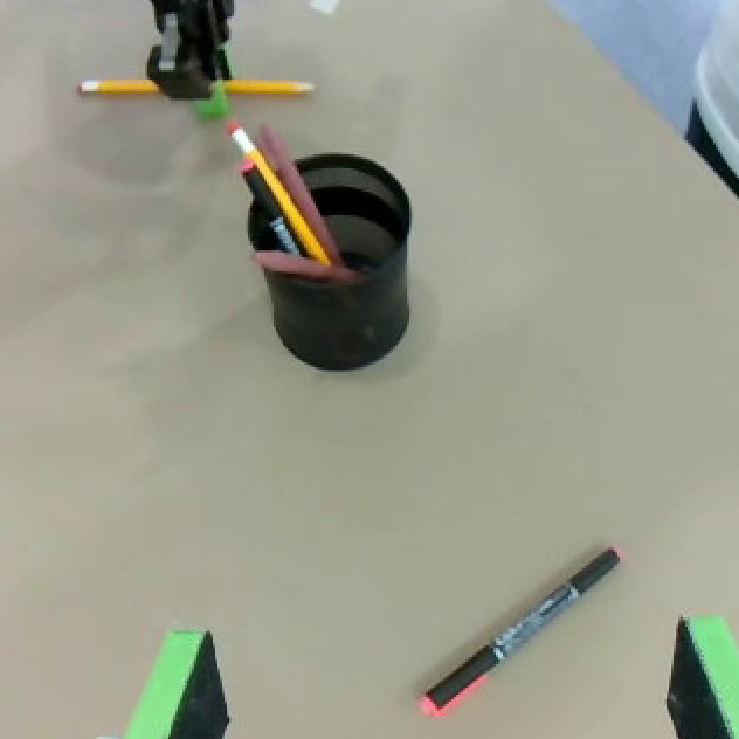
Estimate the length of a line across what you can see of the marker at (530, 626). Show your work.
Real size: about 13.4 cm
Edge pixels: (424, 712), (621, 554)
Apparent size = sqrt((621 - 424)^2 + (712 - 554)^2) = 253 px
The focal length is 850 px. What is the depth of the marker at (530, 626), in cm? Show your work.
Distance from the camera = focal length * real size / apparent size = 850 * 13.4 / 253 = 45.0 cm
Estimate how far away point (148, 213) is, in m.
0.532
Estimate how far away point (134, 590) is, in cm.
43.8
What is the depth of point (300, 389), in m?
0.488
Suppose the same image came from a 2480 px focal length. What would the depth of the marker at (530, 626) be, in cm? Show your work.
Distance from the camera = focal length * real size / apparent size = 2480 * 13.4 / 253 = 131.4 cm
